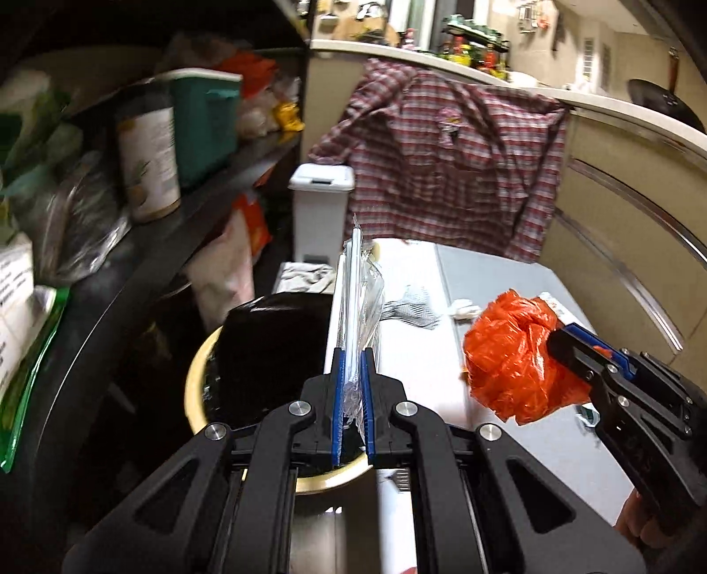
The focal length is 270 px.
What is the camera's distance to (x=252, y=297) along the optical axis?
0.609 meters

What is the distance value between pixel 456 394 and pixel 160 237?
36.9 cm

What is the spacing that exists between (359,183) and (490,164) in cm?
49.2

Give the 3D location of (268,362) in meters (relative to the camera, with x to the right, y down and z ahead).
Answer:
(-0.125, 0.110, 0.375)

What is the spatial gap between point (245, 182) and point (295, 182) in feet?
1.234

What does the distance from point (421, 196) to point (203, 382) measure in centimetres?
98.0

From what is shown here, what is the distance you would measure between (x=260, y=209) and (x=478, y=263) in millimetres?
598

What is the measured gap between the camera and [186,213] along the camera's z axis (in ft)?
0.821

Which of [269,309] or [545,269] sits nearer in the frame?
[269,309]

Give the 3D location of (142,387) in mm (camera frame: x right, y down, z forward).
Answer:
(-359, 170, 334)

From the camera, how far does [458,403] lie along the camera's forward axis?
28.9cm

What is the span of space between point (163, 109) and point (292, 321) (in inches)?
12.64

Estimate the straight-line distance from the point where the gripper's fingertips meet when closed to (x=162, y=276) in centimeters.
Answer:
19.8

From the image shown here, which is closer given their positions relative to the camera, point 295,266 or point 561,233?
point 561,233

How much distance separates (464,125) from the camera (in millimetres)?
784

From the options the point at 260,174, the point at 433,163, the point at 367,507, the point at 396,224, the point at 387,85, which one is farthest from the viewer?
the point at 396,224

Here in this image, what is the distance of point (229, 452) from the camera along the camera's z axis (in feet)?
0.204

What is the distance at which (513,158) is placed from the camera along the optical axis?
26.59 inches

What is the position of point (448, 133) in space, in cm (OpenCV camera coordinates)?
(34.0, -56.2, 83.5)

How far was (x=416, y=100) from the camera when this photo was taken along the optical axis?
81.3cm

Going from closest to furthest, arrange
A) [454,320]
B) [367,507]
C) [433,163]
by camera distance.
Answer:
[367,507], [454,320], [433,163]

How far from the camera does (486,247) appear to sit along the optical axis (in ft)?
3.191

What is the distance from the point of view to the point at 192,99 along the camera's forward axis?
22.3 cm

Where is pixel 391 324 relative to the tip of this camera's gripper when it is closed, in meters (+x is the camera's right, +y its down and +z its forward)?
(0.051, 0.016, 0.240)

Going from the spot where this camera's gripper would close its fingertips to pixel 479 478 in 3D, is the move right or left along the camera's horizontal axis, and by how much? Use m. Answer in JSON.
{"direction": "right", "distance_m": 0.034}

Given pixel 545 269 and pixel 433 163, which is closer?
pixel 545 269

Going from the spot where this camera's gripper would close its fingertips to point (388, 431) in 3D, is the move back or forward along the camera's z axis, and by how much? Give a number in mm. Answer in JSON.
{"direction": "back", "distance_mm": 59}
